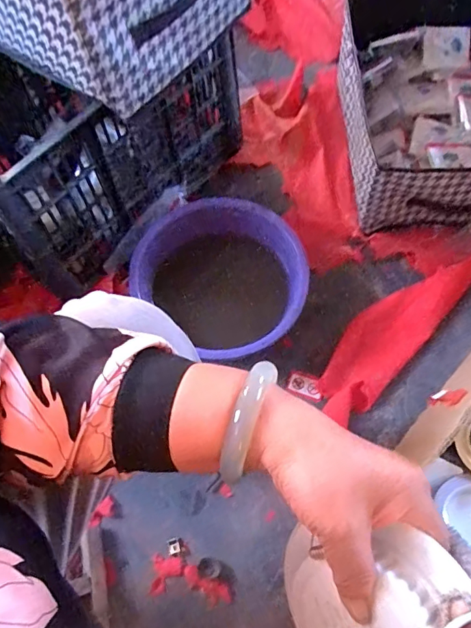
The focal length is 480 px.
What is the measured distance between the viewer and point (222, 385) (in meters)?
0.265

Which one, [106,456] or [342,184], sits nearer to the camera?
[106,456]

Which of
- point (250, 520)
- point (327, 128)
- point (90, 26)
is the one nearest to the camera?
point (90, 26)

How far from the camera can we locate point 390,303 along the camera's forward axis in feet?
2.901

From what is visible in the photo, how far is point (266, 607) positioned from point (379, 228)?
69.9 cm

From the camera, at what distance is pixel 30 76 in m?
0.955

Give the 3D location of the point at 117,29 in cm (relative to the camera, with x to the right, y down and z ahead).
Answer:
(-13.6, -31.7, 60.5)

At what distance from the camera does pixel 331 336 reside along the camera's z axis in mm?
852

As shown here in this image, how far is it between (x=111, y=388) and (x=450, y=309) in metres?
0.775

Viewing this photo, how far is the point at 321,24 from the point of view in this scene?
4.036 feet

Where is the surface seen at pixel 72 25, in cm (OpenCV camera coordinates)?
(-17.8, -30.3, 57.1)

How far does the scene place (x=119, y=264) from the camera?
90.1 centimetres

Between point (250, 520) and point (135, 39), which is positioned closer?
point (135, 39)

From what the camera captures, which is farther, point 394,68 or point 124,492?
point 394,68

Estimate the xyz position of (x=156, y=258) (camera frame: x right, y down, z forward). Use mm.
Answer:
(-143, -87, 885)

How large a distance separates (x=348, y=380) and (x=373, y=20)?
0.689 metres

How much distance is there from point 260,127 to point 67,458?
0.933 m

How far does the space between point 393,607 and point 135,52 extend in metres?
0.659

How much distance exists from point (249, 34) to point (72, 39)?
66.5cm

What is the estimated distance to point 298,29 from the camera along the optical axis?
1212 millimetres

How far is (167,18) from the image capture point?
0.658m

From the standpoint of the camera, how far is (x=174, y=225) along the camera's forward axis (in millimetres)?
872

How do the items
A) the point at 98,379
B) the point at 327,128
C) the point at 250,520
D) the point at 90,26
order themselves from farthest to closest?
the point at 327,128
the point at 250,520
the point at 90,26
the point at 98,379
